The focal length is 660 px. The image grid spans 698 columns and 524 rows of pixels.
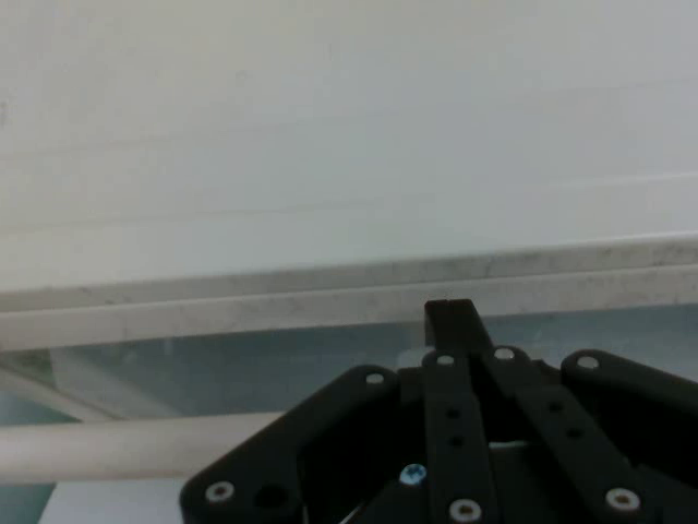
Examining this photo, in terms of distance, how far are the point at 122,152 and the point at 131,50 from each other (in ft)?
0.153

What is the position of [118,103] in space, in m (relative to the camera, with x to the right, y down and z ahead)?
(-0.082, -0.056, 0.234)

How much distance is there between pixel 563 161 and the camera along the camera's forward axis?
19.0cm

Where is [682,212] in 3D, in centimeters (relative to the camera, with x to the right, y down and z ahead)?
(8.7, -1.3, 17.5)

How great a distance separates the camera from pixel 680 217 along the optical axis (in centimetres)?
17.4

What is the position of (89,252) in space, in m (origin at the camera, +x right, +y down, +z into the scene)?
(-0.079, -0.003, 0.202)

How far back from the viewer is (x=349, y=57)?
0.738 ft

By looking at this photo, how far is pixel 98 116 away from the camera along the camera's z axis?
0.233m

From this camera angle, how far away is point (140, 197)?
21.1 cm

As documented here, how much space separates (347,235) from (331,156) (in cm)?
3.1

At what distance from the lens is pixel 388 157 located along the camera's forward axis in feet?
0.662

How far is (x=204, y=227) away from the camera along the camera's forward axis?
200 millimetres

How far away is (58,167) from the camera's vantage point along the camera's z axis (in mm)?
225

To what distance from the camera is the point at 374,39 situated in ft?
0.742

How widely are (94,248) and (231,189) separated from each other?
4.5 cm

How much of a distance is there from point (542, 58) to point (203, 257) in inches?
4.83

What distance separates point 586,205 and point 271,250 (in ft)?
0.293

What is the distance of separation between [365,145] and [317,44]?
0.160 feet
